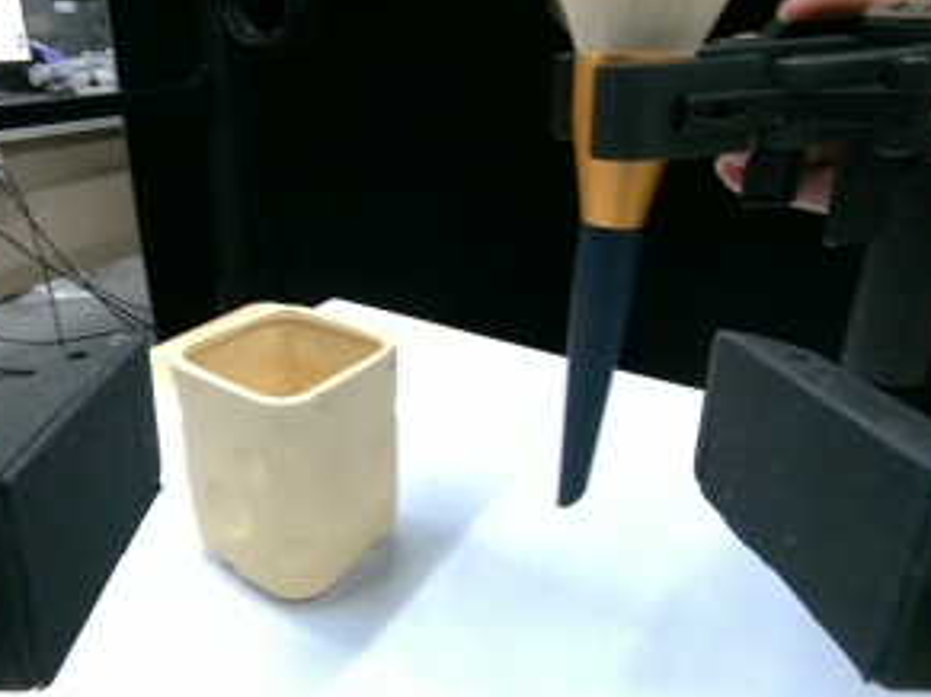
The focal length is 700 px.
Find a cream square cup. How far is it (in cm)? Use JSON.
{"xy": [286, 375], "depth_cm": 37.0}
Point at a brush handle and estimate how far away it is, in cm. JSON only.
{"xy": [606, 247], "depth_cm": 19.5}
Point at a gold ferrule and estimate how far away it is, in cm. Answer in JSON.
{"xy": [615, 183], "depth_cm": 18.3}
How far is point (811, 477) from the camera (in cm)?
8.1
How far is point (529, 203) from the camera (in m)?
1.123
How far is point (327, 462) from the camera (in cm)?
29.1
